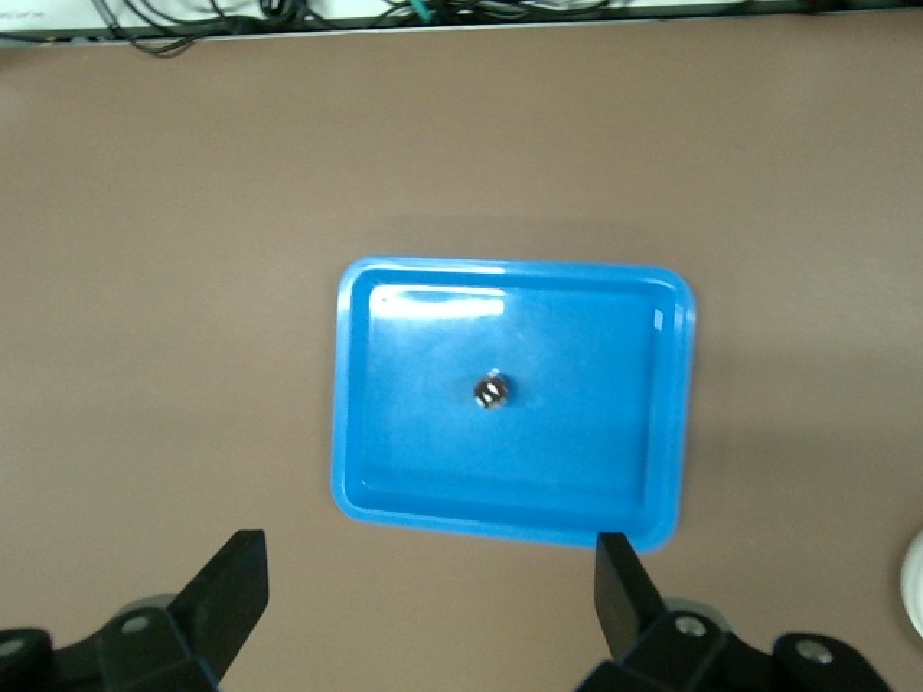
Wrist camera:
tool tip to the blue tray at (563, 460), distance please
Roughly is fine.
=> approximately 16 inches
